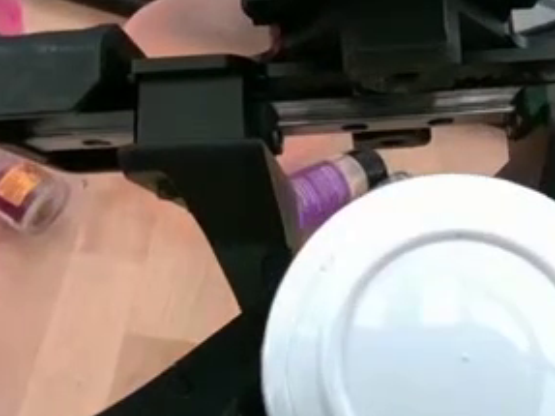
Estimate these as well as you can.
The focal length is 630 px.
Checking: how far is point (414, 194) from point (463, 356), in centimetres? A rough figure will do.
Estimated: 2 centimetres.
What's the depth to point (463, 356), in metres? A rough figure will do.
Estimated at 0.07 metres.
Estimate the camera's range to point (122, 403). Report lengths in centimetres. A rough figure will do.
It's roughly 7 centimetres from the lens.
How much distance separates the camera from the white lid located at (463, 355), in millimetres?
Somewhere near 68 millimetres.
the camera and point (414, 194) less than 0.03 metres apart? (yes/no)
No
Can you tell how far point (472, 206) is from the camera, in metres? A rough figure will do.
It's 0.07 metres away.
